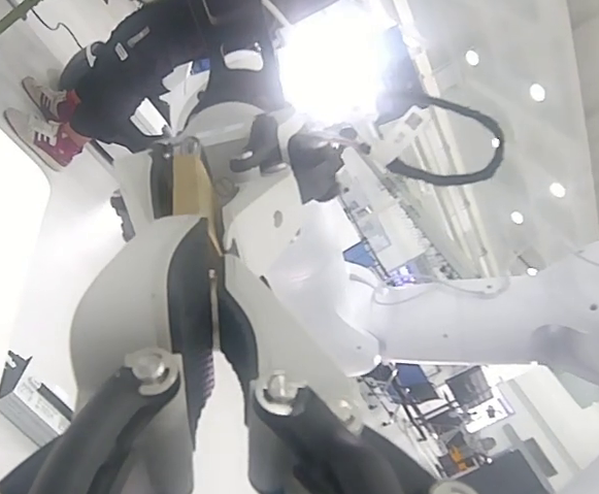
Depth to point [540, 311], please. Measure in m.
I'd say 0.505 meters.
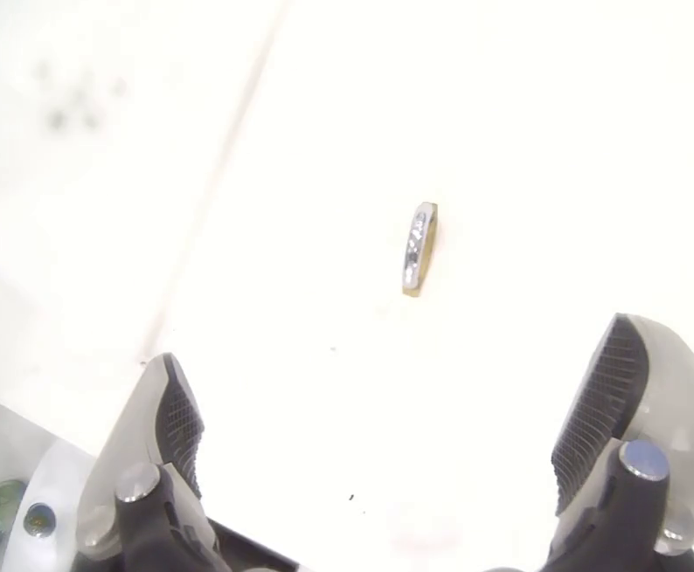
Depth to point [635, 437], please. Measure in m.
I'd say 0.071 meters.
